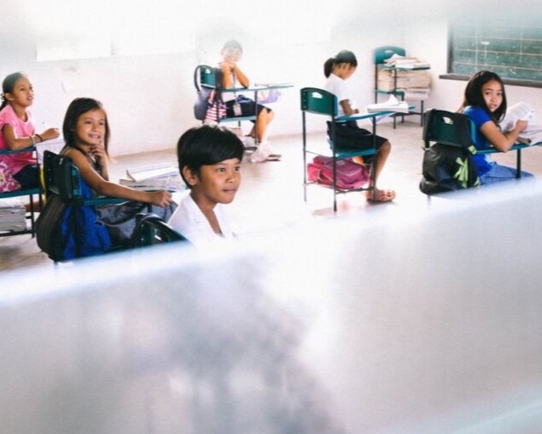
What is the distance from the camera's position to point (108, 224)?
3386 millimetres

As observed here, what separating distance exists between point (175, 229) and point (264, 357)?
1595 mm

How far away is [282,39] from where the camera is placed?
16.0 inches

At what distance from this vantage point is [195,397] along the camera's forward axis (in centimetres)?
30

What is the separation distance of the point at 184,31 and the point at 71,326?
0.47ft

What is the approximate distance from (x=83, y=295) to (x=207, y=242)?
62 millimetres

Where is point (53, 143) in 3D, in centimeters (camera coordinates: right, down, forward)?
(-127, -43, 504)

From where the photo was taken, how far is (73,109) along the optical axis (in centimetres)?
367

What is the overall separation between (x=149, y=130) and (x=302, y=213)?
2477 mm

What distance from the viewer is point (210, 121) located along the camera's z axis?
7.08 metres

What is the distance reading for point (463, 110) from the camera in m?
4.32

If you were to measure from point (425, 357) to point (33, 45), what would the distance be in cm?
20

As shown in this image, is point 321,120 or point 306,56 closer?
point 306,56

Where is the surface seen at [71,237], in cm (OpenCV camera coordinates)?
(-77, 8, 331)

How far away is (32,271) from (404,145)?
7.85 metres

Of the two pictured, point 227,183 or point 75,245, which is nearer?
point 227,183

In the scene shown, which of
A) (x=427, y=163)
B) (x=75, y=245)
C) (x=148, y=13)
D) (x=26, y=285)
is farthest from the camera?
(x=427, y=163)

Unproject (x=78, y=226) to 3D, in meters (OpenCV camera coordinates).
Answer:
(-0.72, 0.04, 3.24)

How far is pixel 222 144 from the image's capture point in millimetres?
2299

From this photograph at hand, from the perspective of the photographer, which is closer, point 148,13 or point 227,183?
point 148,13

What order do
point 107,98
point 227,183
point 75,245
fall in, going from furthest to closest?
point 107,98 → point 75,245 → point 227,183

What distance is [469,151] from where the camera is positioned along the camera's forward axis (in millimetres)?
3969

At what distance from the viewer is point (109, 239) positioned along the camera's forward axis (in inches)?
130
